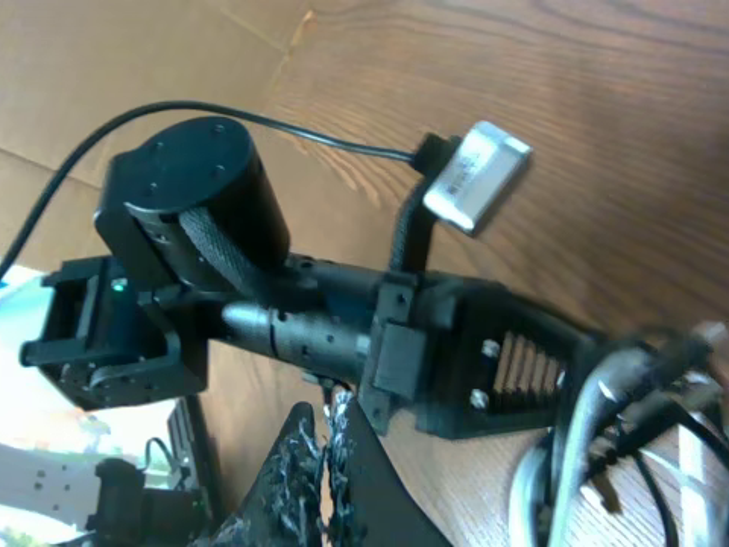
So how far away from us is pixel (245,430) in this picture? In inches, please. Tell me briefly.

Approximately 23 in.

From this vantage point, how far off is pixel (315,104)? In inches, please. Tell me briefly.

Maybe 29 in.

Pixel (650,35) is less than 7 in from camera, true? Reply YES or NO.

NO.

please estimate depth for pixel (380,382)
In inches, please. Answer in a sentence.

It's roughly 7 in from the lens.

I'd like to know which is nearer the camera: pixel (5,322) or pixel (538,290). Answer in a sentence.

Pixel (5,322) is closer to the camera.

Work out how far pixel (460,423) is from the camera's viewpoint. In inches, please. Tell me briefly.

Looks like 8 in.

